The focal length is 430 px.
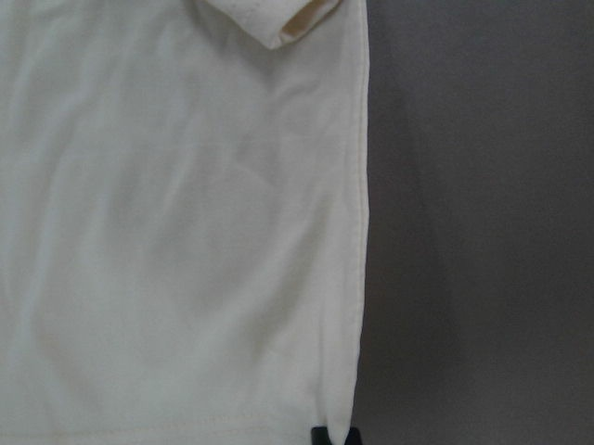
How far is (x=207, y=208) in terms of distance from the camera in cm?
18.4

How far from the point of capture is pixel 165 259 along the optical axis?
0.614 feet

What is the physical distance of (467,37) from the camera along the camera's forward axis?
17.0 centimetres

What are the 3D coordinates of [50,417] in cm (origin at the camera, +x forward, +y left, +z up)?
(19.7, 11.4, -9.1)

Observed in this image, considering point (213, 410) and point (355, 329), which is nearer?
point (355, 329)

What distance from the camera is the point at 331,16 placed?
17.3cm

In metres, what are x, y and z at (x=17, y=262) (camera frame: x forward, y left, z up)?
(0.195, 0.128, -0.019)

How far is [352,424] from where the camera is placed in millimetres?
183

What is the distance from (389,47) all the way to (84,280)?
16.5cm

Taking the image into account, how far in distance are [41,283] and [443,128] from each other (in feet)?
0.616

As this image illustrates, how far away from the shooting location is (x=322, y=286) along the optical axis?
17.7 cm

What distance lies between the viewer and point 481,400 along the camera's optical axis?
177 mm

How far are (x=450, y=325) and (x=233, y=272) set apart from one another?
9.3 cm

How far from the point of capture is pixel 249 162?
0.181 metres

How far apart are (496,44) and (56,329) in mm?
224

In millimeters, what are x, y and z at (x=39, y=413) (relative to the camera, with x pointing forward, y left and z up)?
(197, 119, -89)

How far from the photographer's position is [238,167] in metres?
0.181

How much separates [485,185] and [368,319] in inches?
2.84

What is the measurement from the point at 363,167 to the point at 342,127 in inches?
0.73
